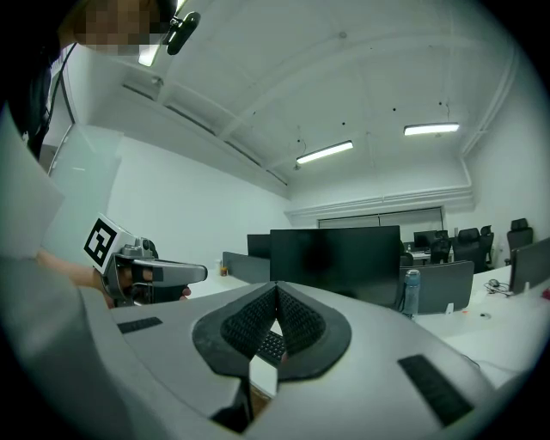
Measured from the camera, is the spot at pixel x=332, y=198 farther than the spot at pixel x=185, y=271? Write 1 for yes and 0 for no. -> 1
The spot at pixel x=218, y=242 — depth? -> ~2.26 meters
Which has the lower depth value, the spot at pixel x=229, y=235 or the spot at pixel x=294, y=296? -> the spot at pixel x=294, y=296
